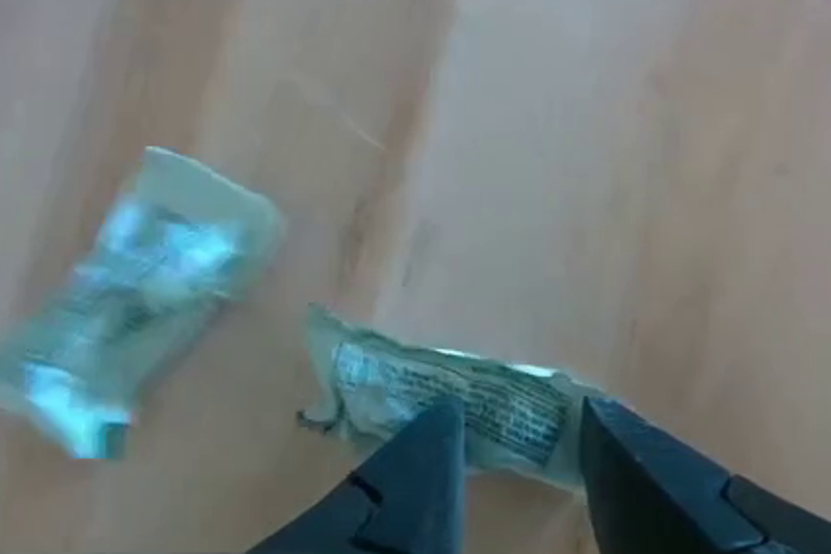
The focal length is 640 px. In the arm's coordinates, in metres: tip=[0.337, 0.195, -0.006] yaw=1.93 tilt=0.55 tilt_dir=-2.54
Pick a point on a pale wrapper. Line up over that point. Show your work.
Pale wrapper: pixel (443, 385)
Going straight down, the gripper lands at: (538, 430)
Offset right in the picture: about -0.015 m
Offset up in the picture: about 0.007 m
Picture right, in the arm's axes = (cos(yaw), sin(yaw)) = (cos(1.93), sin(1.93)) = (-0.352, 0.936)
Picture up, in the arm's axes = (-sin(yaw), cos(yaw)) = (-0.936, -0.352)
Move = offset right * picture right + offset up * picture up = -0.015 * (-0.352, 0.936) + 0.007 * (-0.936, -0.352) = (-0.001, -0.017) m
Goal = tip + move = (0.337, 0.195) + (-0.001, -0.017) = (0.336, 0.178) m
Length of the move = sqrt((-0.001)^2 + (-0.017)^2) = 0.017 m
Already lined up (within 0.02 m)? 0.017 < 0.02, so yes
